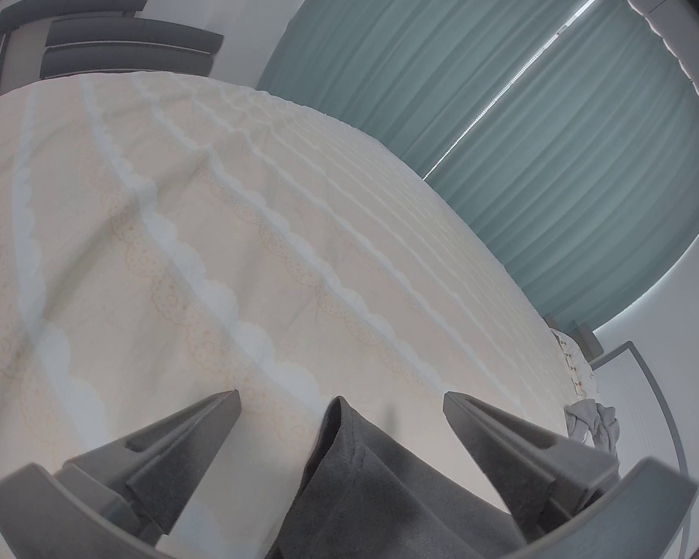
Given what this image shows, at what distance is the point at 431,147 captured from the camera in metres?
1.274

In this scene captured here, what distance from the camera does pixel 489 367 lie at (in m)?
0.234

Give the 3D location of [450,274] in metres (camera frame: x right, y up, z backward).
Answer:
(0.158, 0.009, -0.333)

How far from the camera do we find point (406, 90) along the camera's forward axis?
1.170m

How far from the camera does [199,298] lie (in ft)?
0.313

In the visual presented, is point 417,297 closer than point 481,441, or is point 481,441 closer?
point 481,441

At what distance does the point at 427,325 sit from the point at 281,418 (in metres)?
0.159

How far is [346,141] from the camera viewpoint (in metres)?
0.537

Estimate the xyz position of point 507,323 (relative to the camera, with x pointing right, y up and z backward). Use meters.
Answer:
(0.328, -0.088, -0.400)

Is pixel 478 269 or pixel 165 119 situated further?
pixel 478 269

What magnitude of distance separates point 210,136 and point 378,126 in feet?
4.962

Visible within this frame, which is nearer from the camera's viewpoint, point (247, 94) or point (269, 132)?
point (269, 132)

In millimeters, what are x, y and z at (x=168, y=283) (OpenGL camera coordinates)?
(-88, -1, -89)

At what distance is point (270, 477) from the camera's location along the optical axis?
6.7 centimetres

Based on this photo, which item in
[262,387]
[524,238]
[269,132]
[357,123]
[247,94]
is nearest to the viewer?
[262,387]

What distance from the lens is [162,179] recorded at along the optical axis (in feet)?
0.388

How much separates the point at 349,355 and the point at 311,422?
0.047 meters

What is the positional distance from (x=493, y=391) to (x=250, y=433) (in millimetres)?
254

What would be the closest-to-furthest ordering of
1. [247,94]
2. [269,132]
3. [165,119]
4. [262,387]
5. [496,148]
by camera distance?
[262,387] < [165,119] < [269,132] < [247,94] < [496,148]

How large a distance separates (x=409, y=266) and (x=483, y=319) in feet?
0.558

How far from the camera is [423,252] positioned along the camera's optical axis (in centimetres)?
31.4

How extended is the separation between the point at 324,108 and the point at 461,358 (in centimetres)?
187.6

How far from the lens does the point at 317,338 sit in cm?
12.4
